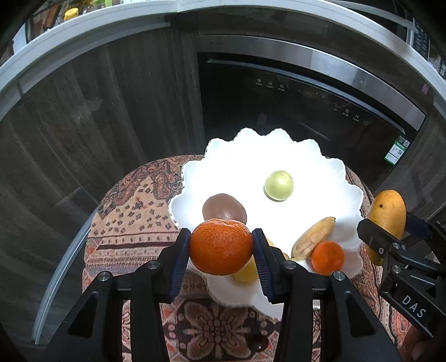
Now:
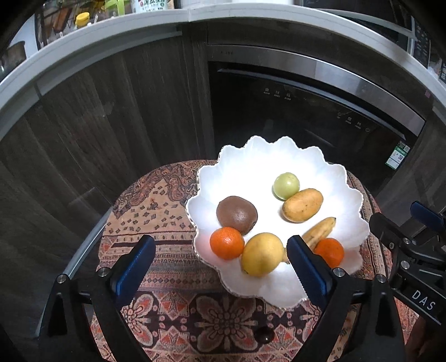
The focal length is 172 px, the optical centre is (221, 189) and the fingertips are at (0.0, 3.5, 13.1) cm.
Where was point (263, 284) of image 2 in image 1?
[254, 293]
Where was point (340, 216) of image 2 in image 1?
[339, 215]
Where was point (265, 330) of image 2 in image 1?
[259, 337]
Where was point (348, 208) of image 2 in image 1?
[348, 205]
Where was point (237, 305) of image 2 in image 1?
[228, 311]
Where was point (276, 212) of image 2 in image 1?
[268, 213]
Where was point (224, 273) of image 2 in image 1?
[210, 280]
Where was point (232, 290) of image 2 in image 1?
[218, 298]
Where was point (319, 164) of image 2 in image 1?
[316, 158]
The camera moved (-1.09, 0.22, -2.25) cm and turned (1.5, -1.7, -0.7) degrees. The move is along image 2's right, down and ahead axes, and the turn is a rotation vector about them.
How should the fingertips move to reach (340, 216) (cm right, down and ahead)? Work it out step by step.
Match in image 1: (339, 215)
Lens distortion: too large to triangulate
Estimated depth ≈ 24.4 cm
Right of the camera ≈ 20.8 cm
Down from the camera ≈ 4.8 cm
Offset = (right, down, depth) − fingertips = (20.8, 4.8, 24.4) − (0.0, 3.5, 13.1) = (20.8, 1.3, 11.3) cm
If I closed now, would that point be between the fingertips? no
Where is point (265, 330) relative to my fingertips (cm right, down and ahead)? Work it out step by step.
Match in image 1: (259, 337)
Lens distortion: too large to triangulate
Estimated depth ≈ 17.7 cm
Right of the camera ≈ 6.4 cm
Down from the camera ≈ 20.0 cm
Offset = (right, down, depth) − fingertips = (6.4, 20.0, 17.7) − (0.0, 3.5, 13.1) = (6.4, 16.5, 4.6) cm
If I closed now, would that point be between the fingertips? no
